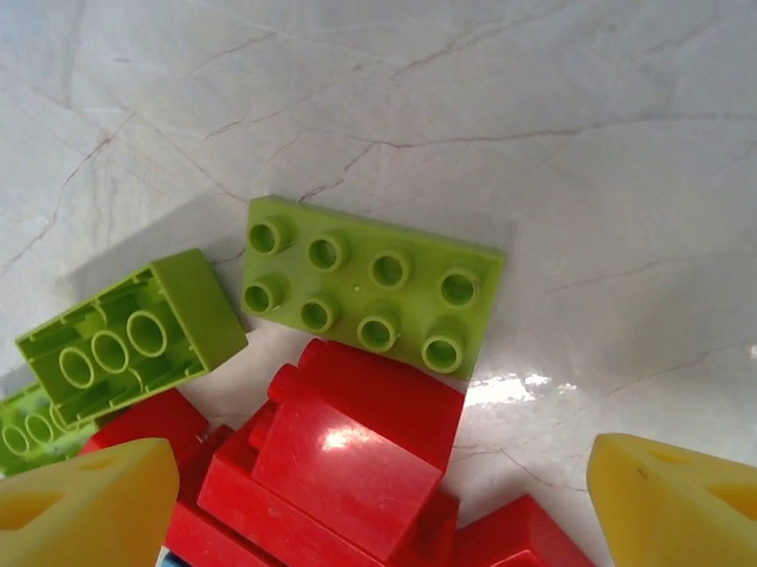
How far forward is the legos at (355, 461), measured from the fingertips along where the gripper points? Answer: 0.6 centimeters.
